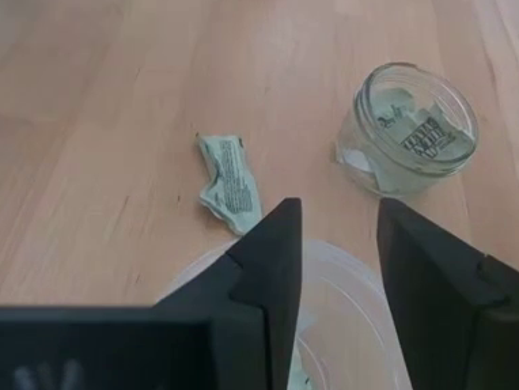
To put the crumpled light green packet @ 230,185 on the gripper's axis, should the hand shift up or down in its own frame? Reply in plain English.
In the gripper frame, pointing straight at the crumpled light green packet @ 230,185 requires the gripper to move down.
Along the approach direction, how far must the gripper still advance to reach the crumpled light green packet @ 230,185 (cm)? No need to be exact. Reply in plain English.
The forward offset of the crumpled light green packet @ 230,185 from the gripper's fingertips along the tool axis is 12 cm.
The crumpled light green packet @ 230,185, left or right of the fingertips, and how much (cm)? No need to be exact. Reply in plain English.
The TCP must translate sideways to align with the crumpled light green packet @ 230,185, by 5 cm left.
